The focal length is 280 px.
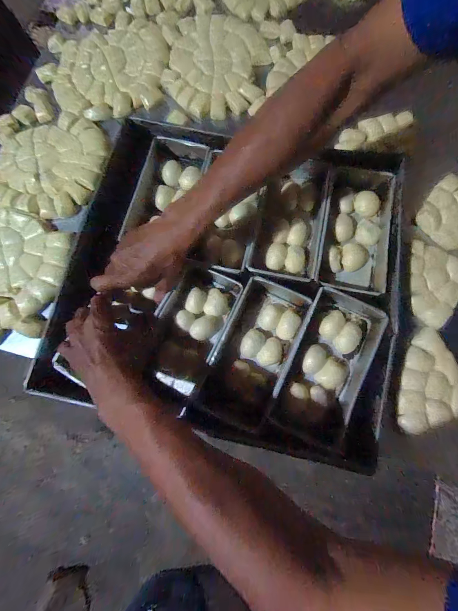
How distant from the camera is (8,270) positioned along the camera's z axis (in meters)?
0.474

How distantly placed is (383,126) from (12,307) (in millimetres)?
682

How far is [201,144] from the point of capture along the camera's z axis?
0.444m

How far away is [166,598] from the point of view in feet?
3.454

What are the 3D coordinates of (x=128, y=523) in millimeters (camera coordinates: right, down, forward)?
(-429, 945, 1321)

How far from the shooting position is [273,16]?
1.693ft

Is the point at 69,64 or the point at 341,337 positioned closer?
the point at 341,337

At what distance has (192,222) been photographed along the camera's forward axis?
31.9cm

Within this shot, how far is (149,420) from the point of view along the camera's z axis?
0.283 meters

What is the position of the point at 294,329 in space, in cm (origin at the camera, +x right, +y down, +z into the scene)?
(9.9, 3.4, 40.5)

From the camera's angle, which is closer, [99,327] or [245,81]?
[99,327]

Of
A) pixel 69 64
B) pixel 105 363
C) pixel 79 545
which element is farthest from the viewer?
pixel 79 545

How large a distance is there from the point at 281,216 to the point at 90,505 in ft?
4.936

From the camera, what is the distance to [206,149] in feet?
1.435

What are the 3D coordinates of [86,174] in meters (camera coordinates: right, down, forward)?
(-0.246, -0.231, 0.489)

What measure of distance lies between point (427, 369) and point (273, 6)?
73.6 centimetres

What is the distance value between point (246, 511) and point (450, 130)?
2.020 feet

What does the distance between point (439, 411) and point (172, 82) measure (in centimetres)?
70.5

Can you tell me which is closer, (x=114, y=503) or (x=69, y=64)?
(x=69, y=64)

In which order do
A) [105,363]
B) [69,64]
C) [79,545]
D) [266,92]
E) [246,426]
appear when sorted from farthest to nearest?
1. [79,545]
2. [69,64]
3. [266,92]
4. [246,426]
5. [105,363]

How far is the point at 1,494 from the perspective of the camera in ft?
4.094

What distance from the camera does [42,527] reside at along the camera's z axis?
50.26 inches

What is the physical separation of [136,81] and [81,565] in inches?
66.98
